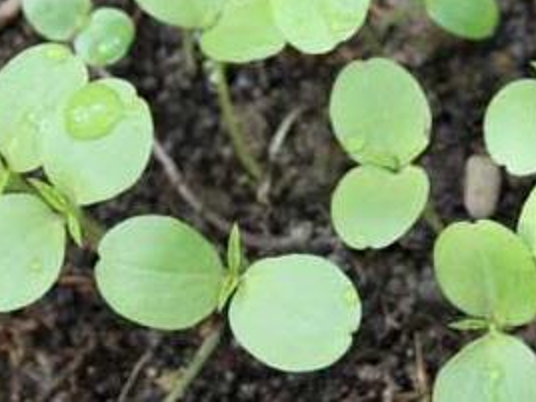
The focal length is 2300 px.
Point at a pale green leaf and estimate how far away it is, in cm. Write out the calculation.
Location: (295, 313)
Opposite edges: (231, 307), (359, 317)
Span in pixels = √((359 - 231)² + (317 - 307)²) = 128 px
True span ≈ 1.6 cm
Distance = focal length × true span / span in pixels = 2300 × 1.6 / 128 = 28.8 cm
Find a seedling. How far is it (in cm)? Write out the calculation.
Location: (381, 153)
Opposite edges: (379, 247), (381, 59)
Span in pixels = √((381 - 379)² + (247 - 59)²) = 188 px
True span ≈ 2.4 cm
Distance = focal length × true span / span in pixels = 2300 × 2.4 / 188 = 29.4 cm
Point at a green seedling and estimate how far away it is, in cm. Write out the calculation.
Location: (249, 293)
Opposite edges: (99, 253), (355, 329)
Span in pixels = √((355 - 99)² + (329 - 253)²) = 267 px
True span ≈ 3.3 cm
Distance = focal length × true span / span in pixels = 2300 × 3.3 / 267 = 28.4 cm
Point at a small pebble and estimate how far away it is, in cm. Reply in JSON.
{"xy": [481, 187], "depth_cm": 32.1}
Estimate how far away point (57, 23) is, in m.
0.327
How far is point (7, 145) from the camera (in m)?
0.290
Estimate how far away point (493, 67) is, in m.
0.333
